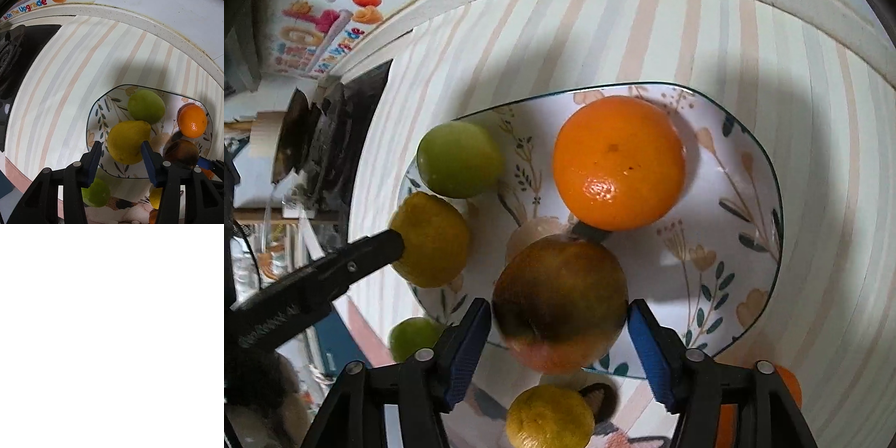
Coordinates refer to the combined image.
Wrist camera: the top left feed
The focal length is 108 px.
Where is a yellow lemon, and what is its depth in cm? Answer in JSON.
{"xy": [127, 141], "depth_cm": 12.4}
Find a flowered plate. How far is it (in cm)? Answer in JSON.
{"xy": [95, 118], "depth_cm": 16.5}
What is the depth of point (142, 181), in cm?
18.6
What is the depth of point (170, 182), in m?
0.055
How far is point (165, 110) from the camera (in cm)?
19.4
